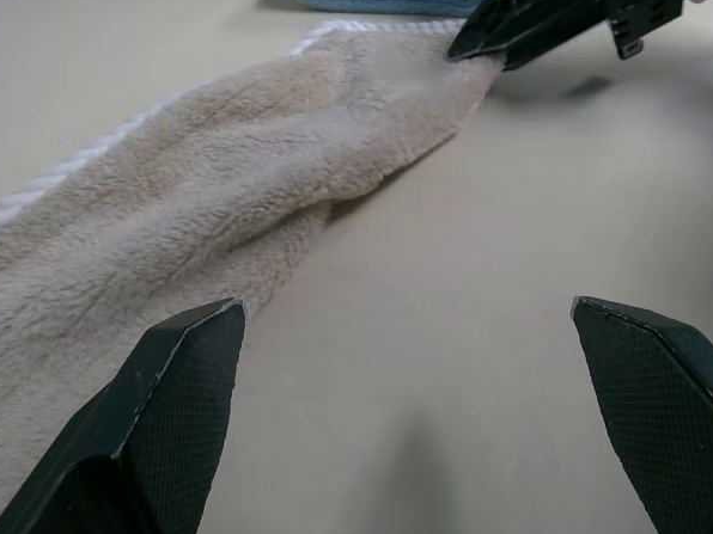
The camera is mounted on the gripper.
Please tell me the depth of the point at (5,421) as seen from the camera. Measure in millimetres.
It's 130 mm away.

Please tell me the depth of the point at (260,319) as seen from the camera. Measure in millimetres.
It's 154 mm away.

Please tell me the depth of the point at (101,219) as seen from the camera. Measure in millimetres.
It's 178 mm away.

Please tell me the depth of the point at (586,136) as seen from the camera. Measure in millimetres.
It's 206 mm away.

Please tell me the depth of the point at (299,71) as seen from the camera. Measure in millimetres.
It's 232 mm away.

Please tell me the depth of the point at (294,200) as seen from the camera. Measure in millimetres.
It's 174 mm away.

